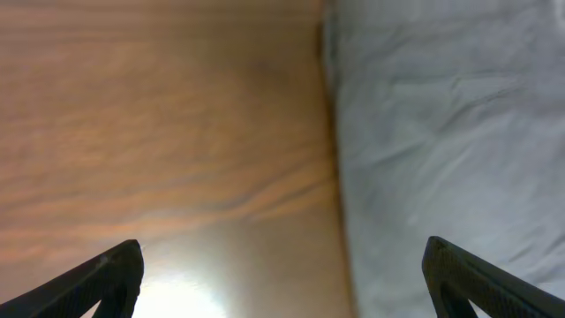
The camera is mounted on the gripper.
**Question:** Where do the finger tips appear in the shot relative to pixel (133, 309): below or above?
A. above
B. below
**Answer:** A

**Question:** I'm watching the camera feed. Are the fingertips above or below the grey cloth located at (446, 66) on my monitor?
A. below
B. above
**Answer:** A

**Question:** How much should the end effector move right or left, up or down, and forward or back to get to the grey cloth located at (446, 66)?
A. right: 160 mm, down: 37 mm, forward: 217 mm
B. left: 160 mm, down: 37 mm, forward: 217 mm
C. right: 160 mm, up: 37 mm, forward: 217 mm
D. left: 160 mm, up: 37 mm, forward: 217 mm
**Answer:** C

